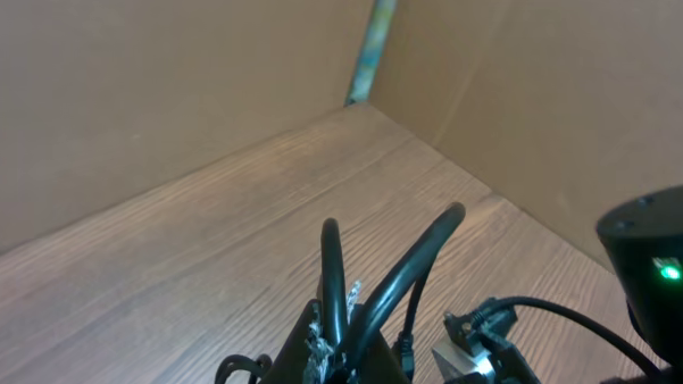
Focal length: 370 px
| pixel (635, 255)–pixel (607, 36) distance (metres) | 0.55 |
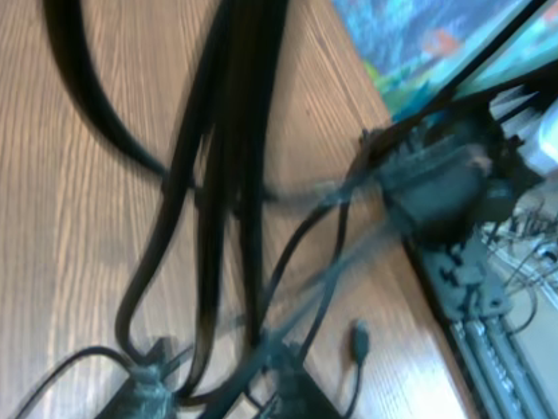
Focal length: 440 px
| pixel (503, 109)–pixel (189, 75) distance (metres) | 0.39 |
